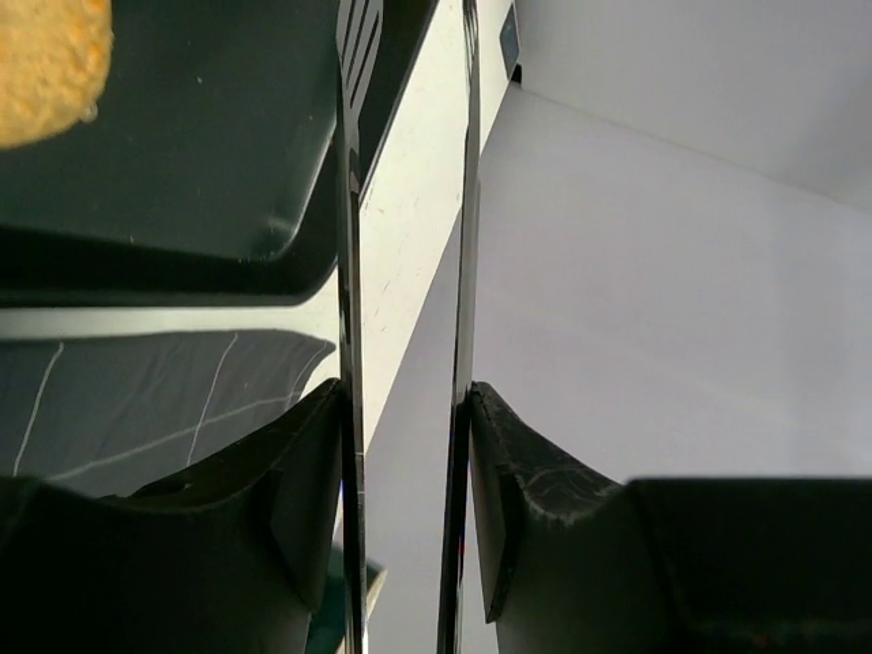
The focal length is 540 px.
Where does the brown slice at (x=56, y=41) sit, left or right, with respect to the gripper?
My answer: left.
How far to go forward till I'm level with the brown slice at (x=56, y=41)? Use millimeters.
Around 26 millimeters to go.
